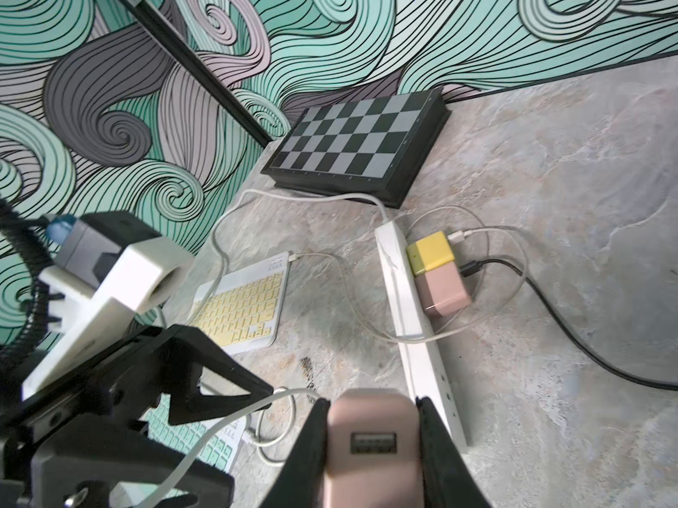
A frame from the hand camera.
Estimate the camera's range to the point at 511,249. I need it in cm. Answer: 27.0
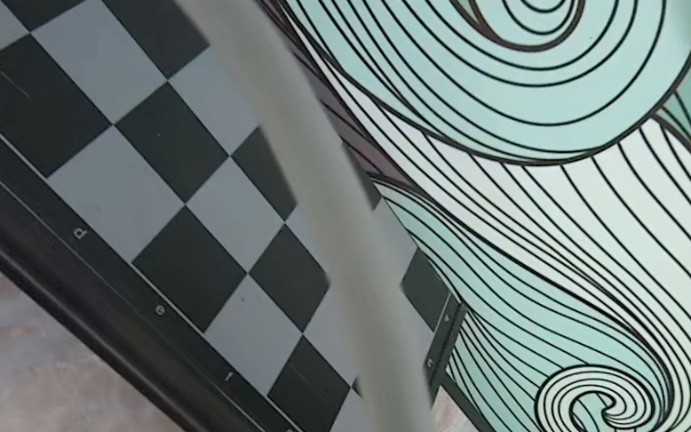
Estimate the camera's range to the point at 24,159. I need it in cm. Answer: 25.1
